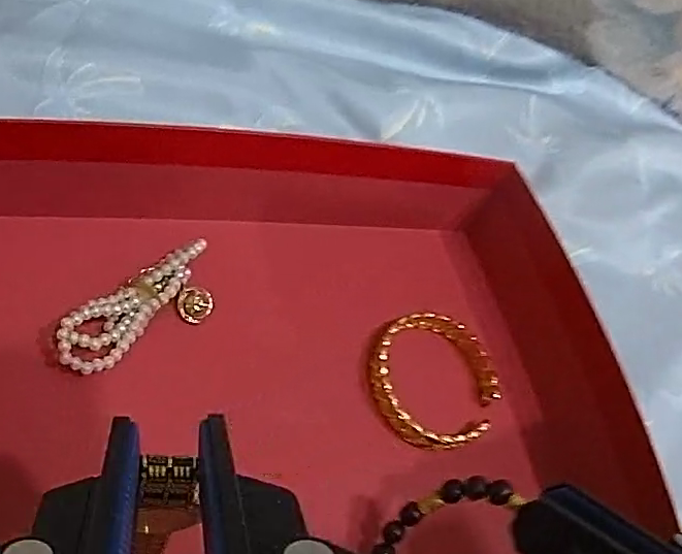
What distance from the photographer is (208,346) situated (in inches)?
8.68

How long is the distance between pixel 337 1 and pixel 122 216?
0.646 feet

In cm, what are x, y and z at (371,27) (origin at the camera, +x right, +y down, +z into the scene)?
(2.4, -14.3, 35.1)

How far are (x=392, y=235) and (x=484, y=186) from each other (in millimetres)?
51

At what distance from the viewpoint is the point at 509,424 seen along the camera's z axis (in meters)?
0.26

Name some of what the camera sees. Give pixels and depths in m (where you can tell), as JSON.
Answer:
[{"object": "red tray", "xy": [559, 260], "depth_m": 0.263}, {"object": "gold link watch", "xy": [162, 508], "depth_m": 0.118}, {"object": "gold cuff bangle", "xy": [435, 384]}, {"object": "pearl bracelet", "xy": [121, 312]}]

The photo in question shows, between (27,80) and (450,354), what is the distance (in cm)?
21.3

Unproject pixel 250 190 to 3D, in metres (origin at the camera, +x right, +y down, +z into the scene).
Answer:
(-0.036, -0.034, 0.249)

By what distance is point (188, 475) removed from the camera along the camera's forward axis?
0.12 metres

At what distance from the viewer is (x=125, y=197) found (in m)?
0.23

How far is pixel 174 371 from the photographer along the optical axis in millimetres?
209

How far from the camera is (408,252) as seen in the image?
29.2 centimetres

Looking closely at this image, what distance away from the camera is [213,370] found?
21.6cm

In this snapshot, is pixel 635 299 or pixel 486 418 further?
pixel 635 299

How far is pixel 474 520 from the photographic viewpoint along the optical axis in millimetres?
223

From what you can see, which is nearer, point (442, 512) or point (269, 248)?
point (442, 512)

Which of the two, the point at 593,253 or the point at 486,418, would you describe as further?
the point at 593,253

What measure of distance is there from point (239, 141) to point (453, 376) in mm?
127
